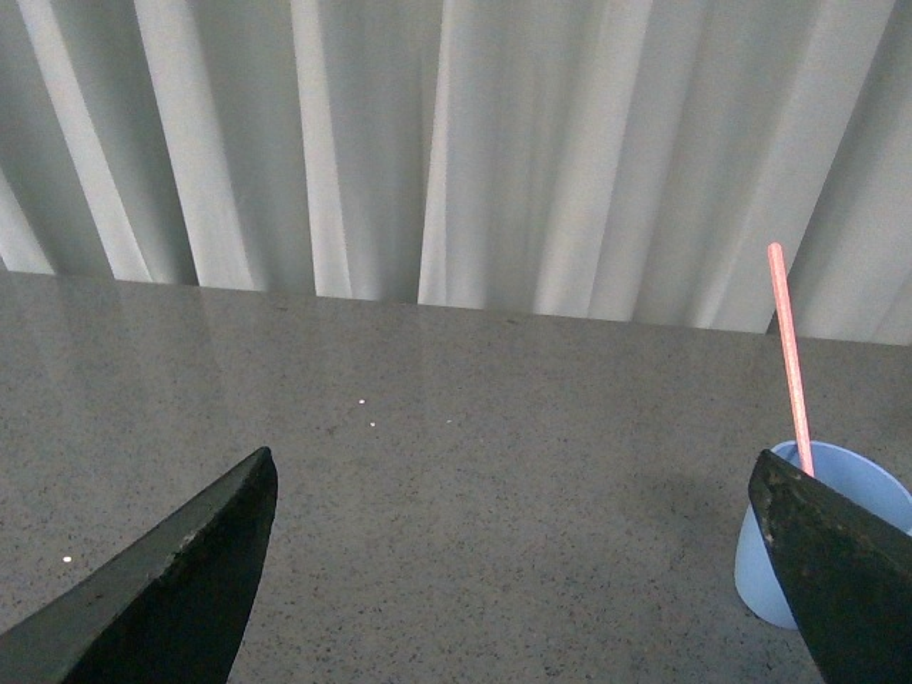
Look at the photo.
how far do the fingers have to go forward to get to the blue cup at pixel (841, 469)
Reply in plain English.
Along the gripper's pointing direction, the blue cup at pixel (841, 469) lies ahead of the fingertips by 18.3 centimeters.
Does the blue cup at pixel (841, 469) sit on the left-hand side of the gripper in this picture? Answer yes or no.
No.
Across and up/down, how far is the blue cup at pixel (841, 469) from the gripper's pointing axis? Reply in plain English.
Aligning the claw with the blue cup at pixel (841, 469) in the gripper's frame takes 22.7 centimeters right and 16.5 centimeters down.
